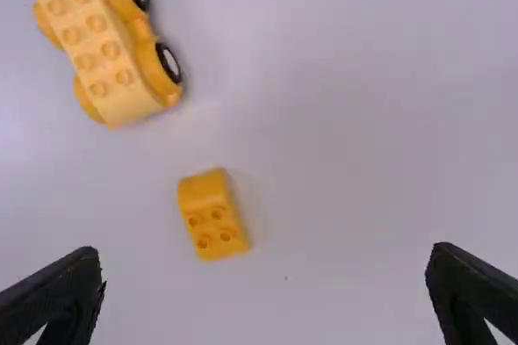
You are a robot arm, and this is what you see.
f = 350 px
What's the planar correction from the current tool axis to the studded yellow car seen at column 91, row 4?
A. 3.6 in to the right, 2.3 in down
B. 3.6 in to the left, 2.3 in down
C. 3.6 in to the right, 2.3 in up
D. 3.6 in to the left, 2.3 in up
D
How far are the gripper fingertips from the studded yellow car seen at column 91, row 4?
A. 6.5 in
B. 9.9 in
A
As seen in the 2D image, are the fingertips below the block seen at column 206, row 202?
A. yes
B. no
A
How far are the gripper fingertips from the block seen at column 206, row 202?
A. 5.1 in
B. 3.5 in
A
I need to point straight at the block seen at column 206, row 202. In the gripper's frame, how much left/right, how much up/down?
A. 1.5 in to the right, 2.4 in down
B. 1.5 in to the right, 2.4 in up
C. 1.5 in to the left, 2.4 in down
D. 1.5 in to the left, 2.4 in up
C
